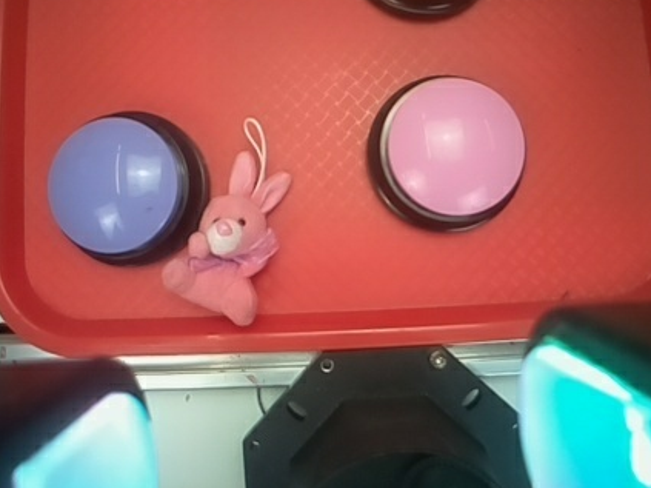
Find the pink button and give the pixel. [453, 145]
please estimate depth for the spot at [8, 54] Roughly 11.0 inches
